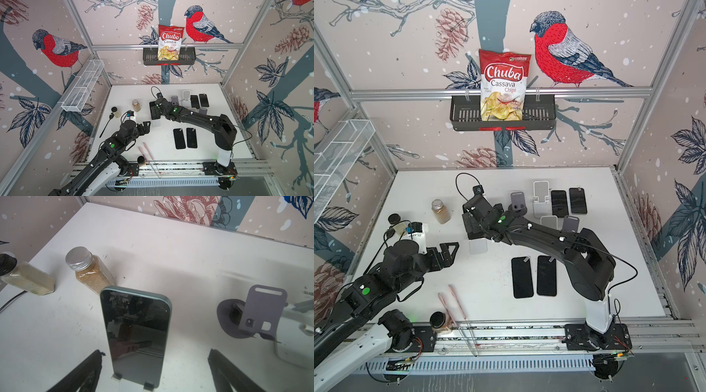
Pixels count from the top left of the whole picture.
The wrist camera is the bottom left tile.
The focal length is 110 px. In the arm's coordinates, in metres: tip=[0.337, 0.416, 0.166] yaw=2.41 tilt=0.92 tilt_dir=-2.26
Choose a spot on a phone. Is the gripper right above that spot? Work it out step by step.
Phone: pixel (135, 331)
Spot straight below the gripper: (157, 353)
Offset right in the image: about -0.022 m
Offset up in the image: about 0.021 m
Image right, in the arm's axes = (cos(yaw), sin(yaw)) = (cos(2.41), sin(2.41)) = (-0.744, 0.668)
Image up, in the arm's axes = (-sin(yaw), cos(yaw)) = (-0.668, -0.744)
Move = offset right * image right + offset up * image up = -0.022 * (-0.744, 0.668) + 0.021 * (-0.668, -0.744) = (0.002, -0.030) m
New position = tip + move = (0.337, 0.416) + (0.002, -0.030) = (0.339, 0.386) m
Distance to move = sqrt(0.002^2 + (-0.030)^2) = 0.030 m
Lined up (within 0.02 m)? 0.030 >= 0.02, so no
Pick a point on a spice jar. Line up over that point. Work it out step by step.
Spice jar: pixel (91, 272)
Spot straight below the gripper: (157, 353)
Offset right in the image: about -0.127 m
Offset up in the image: about 0.132 m
Image right, in the arm's axes = (cos(yaw), sin(yaw)) = (cos(2.41), sin(2.41)) = (-0.744, 0.668)
Image up, in the arm's axes = (-sin(yaw), cos(yaw)) = (-0.668, -0.744)
Move = offset right * image right + offset up * image up = -0.127 * (-0.744, 0.668) + 0.132 * (-0.668, -0.744) = (0.006, -0.183) m
New position = tip + move = (0.337, 0.416) + (0.006, -0.183) = (0.343, 0.233) m
Distance to move = sqrt(0.006^2 + (-0.183)^2) = 0.183 m
Already lined up (within 0.02 m)? 0.183 >= 0.02, so no
